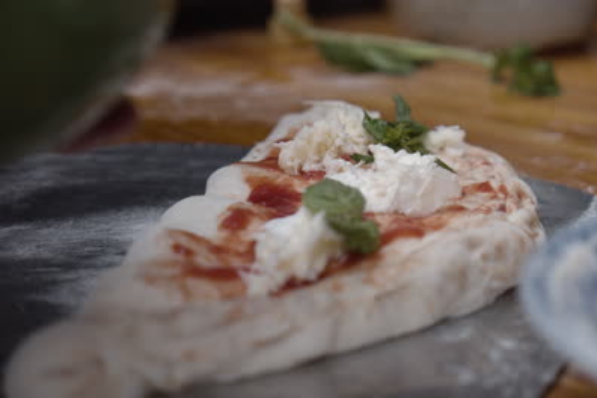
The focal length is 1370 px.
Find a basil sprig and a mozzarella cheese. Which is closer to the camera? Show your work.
Basil sprig: at (416, 56), depth ≈ 84.1 cm
Mozzarella cheese: at (401, 181), depth ≈ 51.8 cm
Comparison: 51.8 < 84.1
Answer: mozzarella cheese
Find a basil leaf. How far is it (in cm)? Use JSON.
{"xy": [367, 58], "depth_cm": 83.3}
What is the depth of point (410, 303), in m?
0.482
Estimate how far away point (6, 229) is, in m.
0.563
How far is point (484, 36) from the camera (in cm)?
86.6
